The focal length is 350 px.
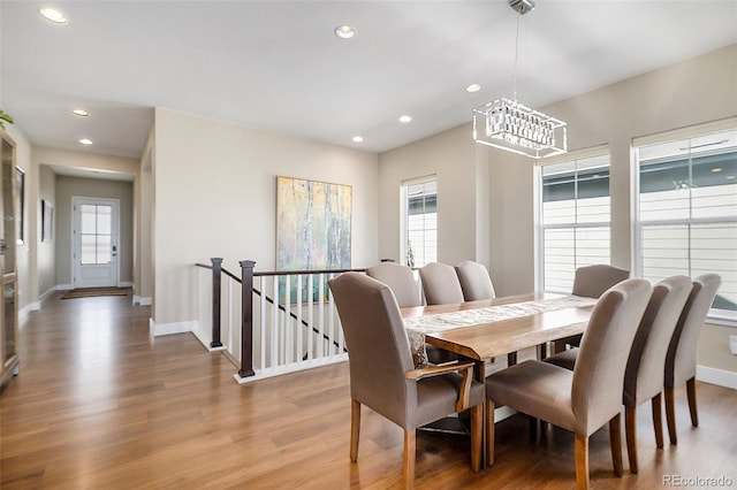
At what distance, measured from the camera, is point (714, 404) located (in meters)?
2.62

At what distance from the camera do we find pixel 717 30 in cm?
272

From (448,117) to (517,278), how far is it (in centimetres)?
224

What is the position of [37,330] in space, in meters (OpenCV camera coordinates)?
(-4.27, 1.11, 4.58)

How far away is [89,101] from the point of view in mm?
4012

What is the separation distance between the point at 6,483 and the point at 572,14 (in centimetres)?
430

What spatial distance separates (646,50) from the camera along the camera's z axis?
2973 millimetres

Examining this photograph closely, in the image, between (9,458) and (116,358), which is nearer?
(9,458)

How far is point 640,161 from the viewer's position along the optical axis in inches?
138

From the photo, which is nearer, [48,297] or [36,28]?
[36,28]

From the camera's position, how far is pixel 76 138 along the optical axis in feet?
18.0

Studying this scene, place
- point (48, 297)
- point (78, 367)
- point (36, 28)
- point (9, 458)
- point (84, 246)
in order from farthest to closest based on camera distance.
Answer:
point (84, 246), point (48, 297), point (78, 367), point (36, 28), point (9, 458)

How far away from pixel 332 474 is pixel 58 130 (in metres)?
6.03

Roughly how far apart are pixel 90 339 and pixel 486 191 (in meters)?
5.23

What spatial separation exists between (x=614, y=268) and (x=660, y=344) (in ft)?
4.68

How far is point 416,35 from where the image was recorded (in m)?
2.76

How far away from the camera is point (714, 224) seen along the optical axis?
10.1ft

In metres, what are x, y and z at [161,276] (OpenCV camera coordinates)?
(-2.55, 0.39, 4.38)

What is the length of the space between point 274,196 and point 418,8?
3433mm

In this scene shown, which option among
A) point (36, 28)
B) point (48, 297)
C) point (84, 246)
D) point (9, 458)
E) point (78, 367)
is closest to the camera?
point (9, 458)

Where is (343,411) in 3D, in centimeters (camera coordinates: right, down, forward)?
(-18, 118, 253)

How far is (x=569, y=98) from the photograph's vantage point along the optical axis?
155 inches

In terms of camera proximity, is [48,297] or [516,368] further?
[48,297]
